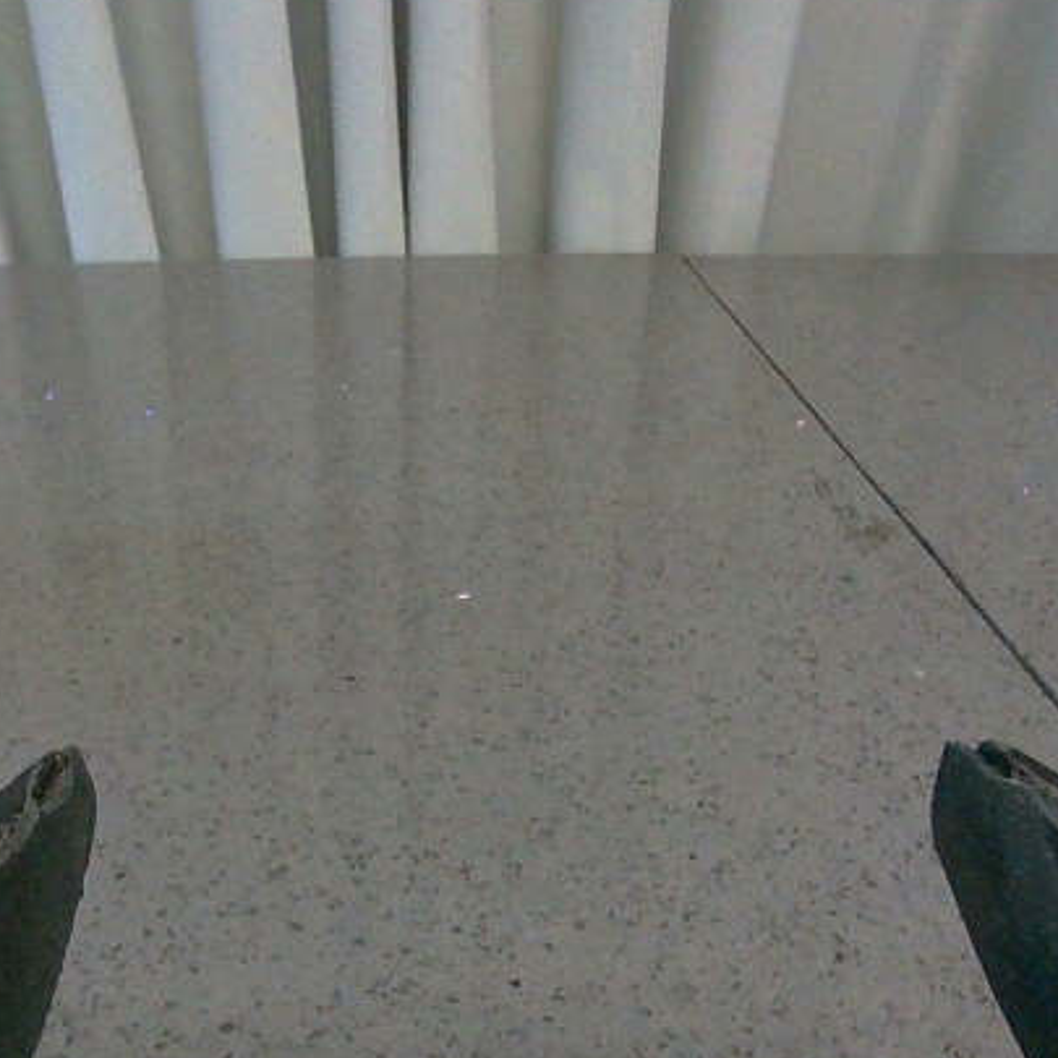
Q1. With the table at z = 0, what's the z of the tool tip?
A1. 12.7 cm

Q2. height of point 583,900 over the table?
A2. 0.0 cm

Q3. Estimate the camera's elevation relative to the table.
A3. 19.8 cm

